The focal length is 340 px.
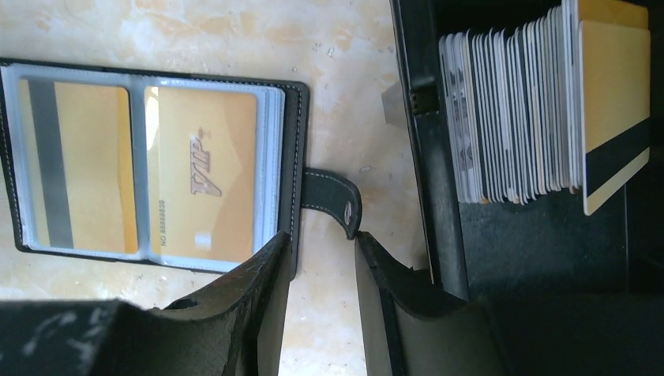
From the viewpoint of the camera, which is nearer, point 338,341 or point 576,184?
point 576,184

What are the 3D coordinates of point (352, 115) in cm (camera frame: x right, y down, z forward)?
(1.0, -3.6, 16.9)

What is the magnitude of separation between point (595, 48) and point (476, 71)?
1.26 inches

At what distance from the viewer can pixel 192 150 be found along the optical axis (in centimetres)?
16.6

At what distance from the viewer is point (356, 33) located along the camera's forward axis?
16.1 cm

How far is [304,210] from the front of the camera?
181 mm

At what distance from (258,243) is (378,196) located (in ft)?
0.217

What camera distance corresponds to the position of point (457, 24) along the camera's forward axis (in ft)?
0.328

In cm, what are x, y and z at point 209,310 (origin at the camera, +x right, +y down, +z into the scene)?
(-2.4, 2.4, 6.7)

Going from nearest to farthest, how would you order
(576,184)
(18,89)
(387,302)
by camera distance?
(387,302)
(576,184)
(18,89)

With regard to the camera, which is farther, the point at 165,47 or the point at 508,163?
the point at 165,47

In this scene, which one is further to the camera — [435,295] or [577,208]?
[577,208]

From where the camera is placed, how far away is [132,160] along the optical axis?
168 millimetres

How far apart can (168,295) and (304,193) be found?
10.2cm

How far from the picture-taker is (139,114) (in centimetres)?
16.4

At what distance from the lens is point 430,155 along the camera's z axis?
0.305 ft

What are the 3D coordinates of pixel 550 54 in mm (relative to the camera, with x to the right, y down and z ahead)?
(62, -38, 96)

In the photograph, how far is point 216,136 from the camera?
0.164m

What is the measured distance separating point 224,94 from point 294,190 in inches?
2.23

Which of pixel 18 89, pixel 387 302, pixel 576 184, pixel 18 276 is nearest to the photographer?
pixel 387 302

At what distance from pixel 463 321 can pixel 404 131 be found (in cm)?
13.7

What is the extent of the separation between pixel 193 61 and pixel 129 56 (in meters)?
0.033

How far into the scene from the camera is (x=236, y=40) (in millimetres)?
165
